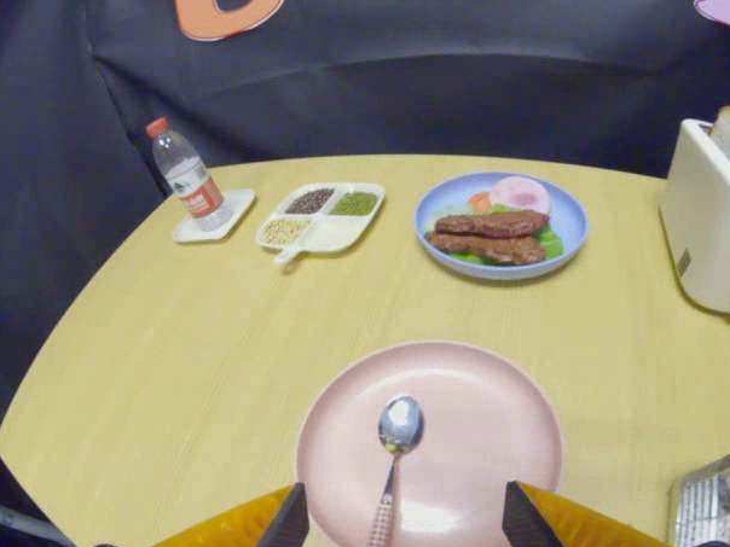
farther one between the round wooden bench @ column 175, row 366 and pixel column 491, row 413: round wooden bench @ column 175, row 366
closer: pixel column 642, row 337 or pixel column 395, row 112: pixel column 642, row 337
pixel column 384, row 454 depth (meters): 0.262
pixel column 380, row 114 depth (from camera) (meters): 0.682
